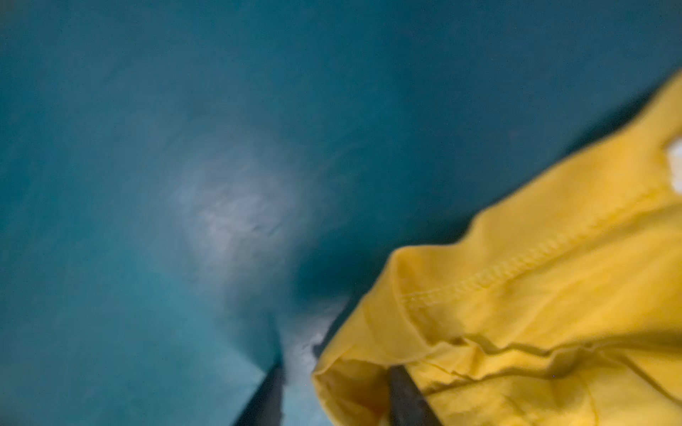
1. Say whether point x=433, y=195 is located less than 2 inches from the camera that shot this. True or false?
False.
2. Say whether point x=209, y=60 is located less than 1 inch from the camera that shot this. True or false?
False.
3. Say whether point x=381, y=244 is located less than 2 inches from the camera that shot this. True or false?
False.
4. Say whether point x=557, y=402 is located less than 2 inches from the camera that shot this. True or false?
False.
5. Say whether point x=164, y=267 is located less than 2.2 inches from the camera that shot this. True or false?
False.
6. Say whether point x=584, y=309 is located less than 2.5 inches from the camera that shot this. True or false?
False.
